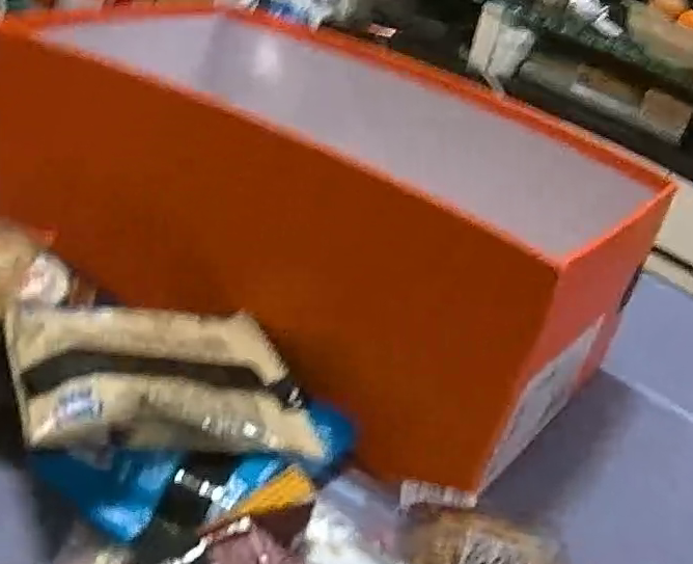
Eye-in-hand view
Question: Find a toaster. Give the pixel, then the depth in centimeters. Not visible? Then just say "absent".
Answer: absent

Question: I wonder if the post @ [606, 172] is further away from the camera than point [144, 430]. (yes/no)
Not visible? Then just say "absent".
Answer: absent

Question: Point [575, 368] and the orange box @ [264, 242]: distance? Not visible? Then just say "absent".
Answer: 13.0 cm

